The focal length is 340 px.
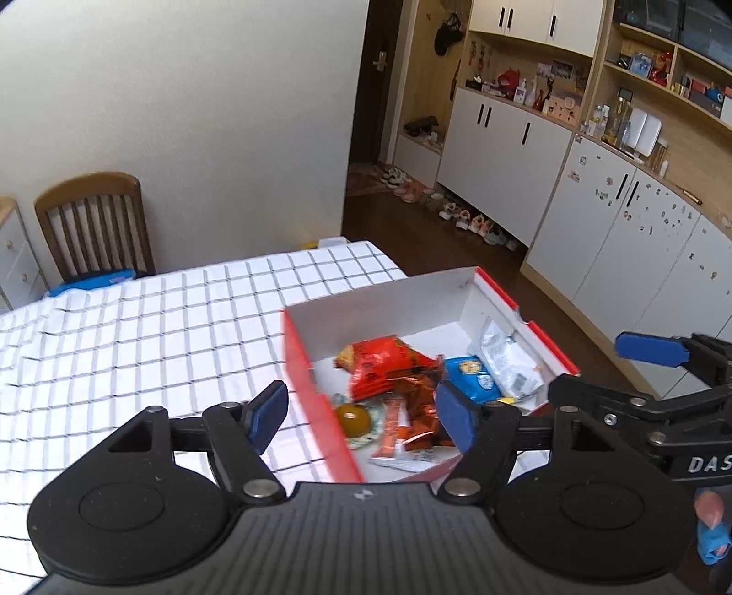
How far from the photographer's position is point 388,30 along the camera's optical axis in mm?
2107

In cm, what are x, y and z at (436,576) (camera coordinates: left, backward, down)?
(-1.1, -3.8, 4.0)

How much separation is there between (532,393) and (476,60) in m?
2.397

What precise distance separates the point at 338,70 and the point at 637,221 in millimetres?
1444

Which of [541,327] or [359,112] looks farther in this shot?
[359,112]

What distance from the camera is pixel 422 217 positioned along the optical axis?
91.82 inches

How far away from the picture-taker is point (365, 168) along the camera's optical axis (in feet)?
9.195

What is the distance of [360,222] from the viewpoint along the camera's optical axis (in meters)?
2.166

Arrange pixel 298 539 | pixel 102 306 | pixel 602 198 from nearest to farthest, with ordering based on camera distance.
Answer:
pixel 298 539
pixel 102 306
pixel 602 198

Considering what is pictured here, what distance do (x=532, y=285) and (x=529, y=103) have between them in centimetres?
122.4

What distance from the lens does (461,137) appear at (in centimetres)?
205.6

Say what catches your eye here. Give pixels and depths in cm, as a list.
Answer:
- red chip bag (387,364): 35.0 cm
- black grid (151,334): 40.9 cm
- red-sided cardboard box (300,362): 31.4 cm
- copper foil pack (421,403): 31.1 cm
- wooden chair (94,220): 83.7 cm
- white packet (506,362): 38.7 cm

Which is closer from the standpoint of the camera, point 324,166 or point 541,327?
point 324,166

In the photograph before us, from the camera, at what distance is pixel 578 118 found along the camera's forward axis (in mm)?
1319

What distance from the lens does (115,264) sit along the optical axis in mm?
941

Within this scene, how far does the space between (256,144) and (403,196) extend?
64.43 inches

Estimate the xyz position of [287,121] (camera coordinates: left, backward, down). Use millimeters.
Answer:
(247, -1001, -607)

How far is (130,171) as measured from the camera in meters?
0.836
